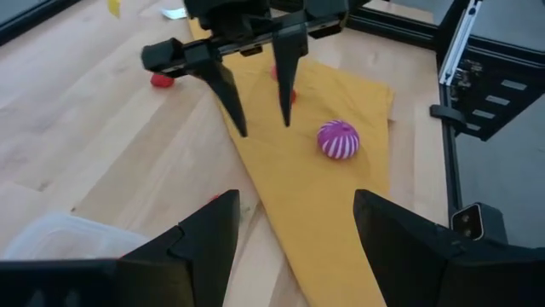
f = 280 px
will need to grip the purple striped ball, how wide is it
A gripper closing on the purple striped ball needs an opening of about 52 mm.
